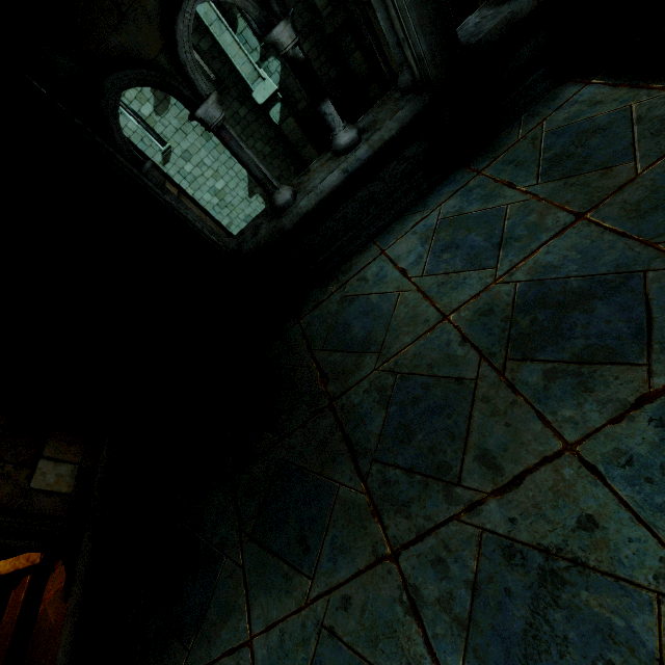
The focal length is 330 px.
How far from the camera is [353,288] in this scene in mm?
4004

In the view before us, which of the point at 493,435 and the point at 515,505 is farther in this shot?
the point at 493,435

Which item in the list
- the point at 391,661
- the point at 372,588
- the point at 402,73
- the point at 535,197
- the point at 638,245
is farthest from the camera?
the point at 402,73

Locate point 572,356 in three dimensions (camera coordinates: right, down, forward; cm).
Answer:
(166, 17, 230)

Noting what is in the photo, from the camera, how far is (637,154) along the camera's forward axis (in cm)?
279

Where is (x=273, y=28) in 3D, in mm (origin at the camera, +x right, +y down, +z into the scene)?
(-509, -2637, 2885)

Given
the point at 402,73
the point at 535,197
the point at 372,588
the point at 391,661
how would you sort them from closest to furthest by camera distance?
1. the point at 391,661
2. the point at 372,588
3. the point at 535,197
4. the point at 402,73

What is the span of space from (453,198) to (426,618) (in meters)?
3.81

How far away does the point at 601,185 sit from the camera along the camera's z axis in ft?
9.32

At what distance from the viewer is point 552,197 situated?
3.05 metres

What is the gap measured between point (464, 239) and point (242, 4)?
2.86m

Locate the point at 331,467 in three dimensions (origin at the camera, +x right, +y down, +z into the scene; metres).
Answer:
(0.00, 1.19, 2.94)

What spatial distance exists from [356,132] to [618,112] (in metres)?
2.48

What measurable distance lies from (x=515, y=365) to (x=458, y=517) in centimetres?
116

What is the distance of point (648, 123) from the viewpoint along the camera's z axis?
2883 millimetres

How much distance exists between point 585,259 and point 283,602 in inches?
140

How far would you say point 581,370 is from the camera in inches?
87.8

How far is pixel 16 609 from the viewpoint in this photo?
359 centimetres

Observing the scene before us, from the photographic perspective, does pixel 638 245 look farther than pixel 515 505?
Yes

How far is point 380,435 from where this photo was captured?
2.82 m

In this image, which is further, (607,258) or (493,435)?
(607,258)

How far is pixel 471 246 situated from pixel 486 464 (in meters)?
2.07

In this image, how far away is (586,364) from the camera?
2.23 meters
